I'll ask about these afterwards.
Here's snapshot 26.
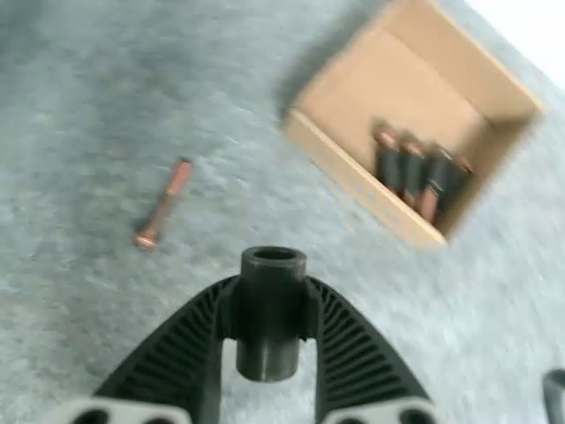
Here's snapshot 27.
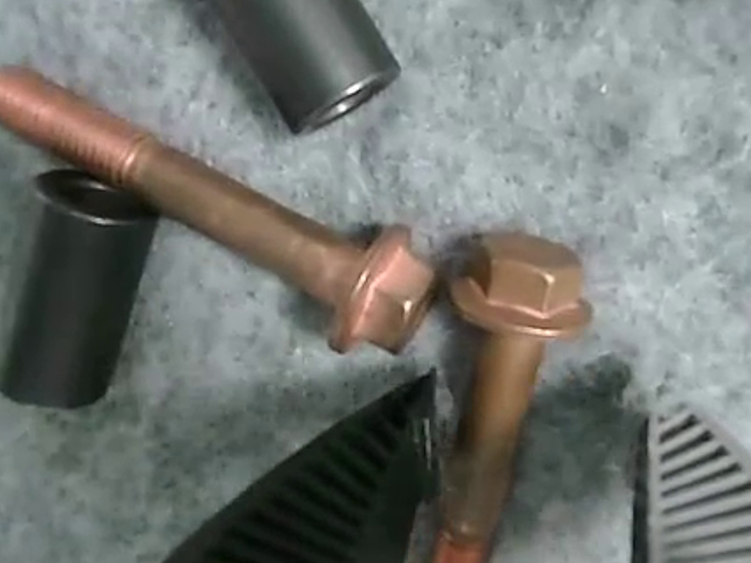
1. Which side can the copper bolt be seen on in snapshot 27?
right
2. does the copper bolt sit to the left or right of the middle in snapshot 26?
left
